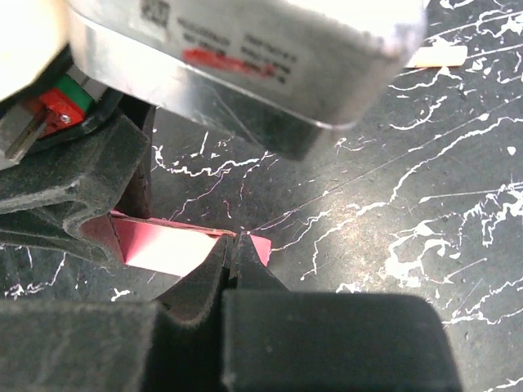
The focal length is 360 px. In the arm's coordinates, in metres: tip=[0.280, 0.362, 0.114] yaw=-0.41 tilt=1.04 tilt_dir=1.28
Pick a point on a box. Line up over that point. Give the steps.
Box: pixel (158, 245)
Where the gripper would land: (267, 246)
Gap right in the image ≈ -0.041 m
Gap up in the image ≈ -0.001 m
Image right, in the arm's axes = (cos(yaw), sin(yaw)) = (cos(-0.41), sin(-0.41)) = (0.917, -0.399)
Image up, in the arm's axes = (-sin(yaw), cos(yaw)) = (0.399, 0.917)
Move = gap right × image right + gap up × image up = -0.041 × (0.917, -0.399) + (-0.001) × (0.399, 0.917) = (-0.038, 0.015) m
Goal = tip + move = (0.280, 0.362) + (-0.038, 0.015) = (0.242, 0.377) m
Length of the move = √((-0.038)² + 0.015²) = 0.041 m
Lined up before the move (within 0.02 m)? 0.041 ≥ 0.02, so no
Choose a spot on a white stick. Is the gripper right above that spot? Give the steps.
White stick: pixel (436, 56)
Where the gripper would land: (267, 246)
Gap right in the image ≈ 0.113 m
Gap up in the image ≈ 0.120 m
Image right, in the arm's axes = (cos(yaw), sin(yaw)) = (cos(-0.41), sin(-0.41)) = (0.917, -0.399)
Image up, in the arm's axes = (-sin(yaw), cos(yaw)) = (0.399, 0.917)
Move = gap right × image right + gap up × image up = 0.113 × (0.917, -0.399) + 0.120 × (0.399, 0.917) = (0.152, 0.065) m
Goal = tip + move = (0.280, 0.362) + (0.152, 0.065) = (0.432, 0.427) m
Length of the move = √(0.152² + 0.065²) = 0.165 m
Lined up (within 0.02 m)? 0.165 ≥ 0.02, so no
